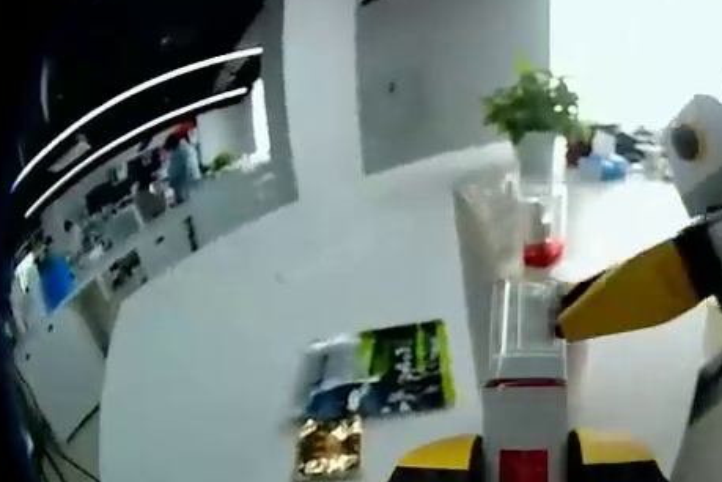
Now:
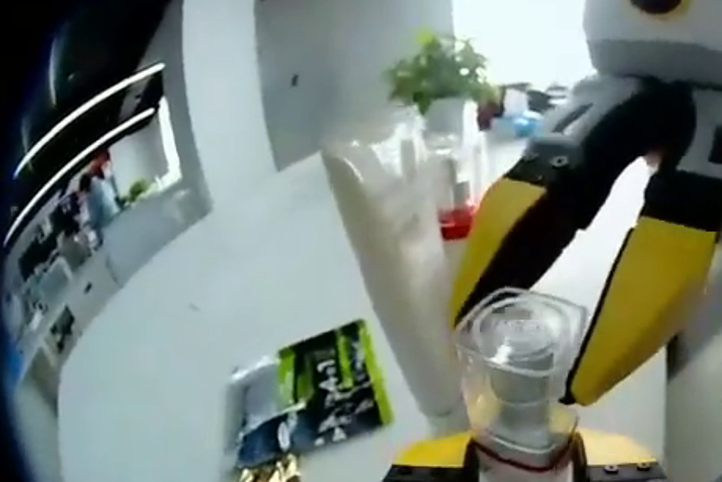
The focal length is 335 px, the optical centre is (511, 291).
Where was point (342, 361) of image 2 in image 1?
[418, 351]
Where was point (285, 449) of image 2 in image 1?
[353, 410]
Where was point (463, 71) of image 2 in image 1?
[556, 108]
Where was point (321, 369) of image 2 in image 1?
[398, 353]
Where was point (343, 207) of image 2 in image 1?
[461, 232]
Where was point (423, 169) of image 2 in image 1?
[517, 211]
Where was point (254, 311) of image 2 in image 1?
[341, 295]
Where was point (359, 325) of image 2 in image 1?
[437, 324]
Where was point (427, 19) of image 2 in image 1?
[524, 45]
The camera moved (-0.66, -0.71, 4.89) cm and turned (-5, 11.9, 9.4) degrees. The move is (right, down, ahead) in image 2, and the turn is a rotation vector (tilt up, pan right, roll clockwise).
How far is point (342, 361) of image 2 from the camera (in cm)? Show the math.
Same point in image 1: (418, 351)
Lens distortion: too large to triangulate
Depth ≈ 25.0 cm
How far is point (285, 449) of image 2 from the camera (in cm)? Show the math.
Same point in image 1: (353, 410)
Lens distortion: too large to triangulate
Depth ≈ 18.1 cm
